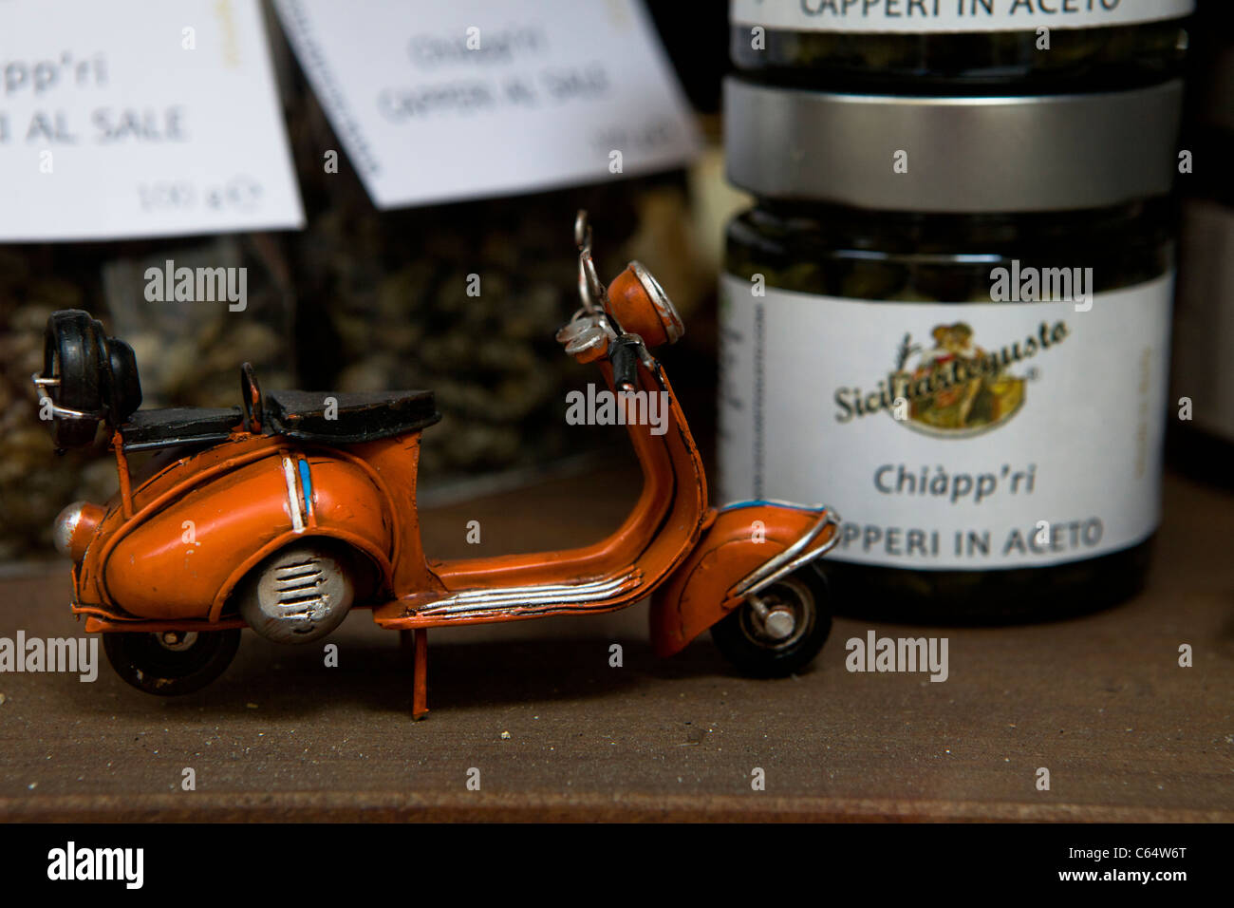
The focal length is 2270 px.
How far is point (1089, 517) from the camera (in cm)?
34.7
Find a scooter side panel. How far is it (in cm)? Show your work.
Position in the image: (234, 530)
Opposite edges: (102, 584), (368, 479)
Size in pixels = √((368 - 102)² + (584 - 479)²) = 286 px
Real size ≈ 3.8 cm
Distance from the camera = focal length · real size / size in pixels = 2270 · 3.8 / 286 = 30.2 cm
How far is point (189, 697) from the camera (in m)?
0.322
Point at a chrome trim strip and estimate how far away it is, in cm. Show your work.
Position in the image: (533, 595)
Opposite edges: (418, 611), (640, 578)
Size in pixels = √((640 - 418)² + (611 - 578)²) = 224 px
Real size ≈ 3.1 cm
Distance from the camera = focal length · real size / size in pixels = 2270 · 3.1 / 224 = 31.4 cm
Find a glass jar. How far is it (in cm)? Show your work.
Position in the image: (953, 339)
Opposite edges: (908, 102), (1004, 616)
Size in pixels = √((1004 - 908)² + (616 - 102)²) = 523 px
Real size ≈ 7.8 cm
Distance from the camera = focal length · real size / size in pixels = 2270 · 7.8 / 523 = 33.9 cm
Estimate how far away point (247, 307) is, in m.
0.372
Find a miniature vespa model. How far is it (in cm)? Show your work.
Position in the image: (356, 521)
Opposite edges: (65, 509), (831, 534)
Size in pixels = √((831 - 65)² + (534 - 509)²) = 766 px
Real size ≈ 10.5 cm
Distance from the camera = focal length · real size / size in pixels = 2270 · 10.5 / 766 = 31.1 cm
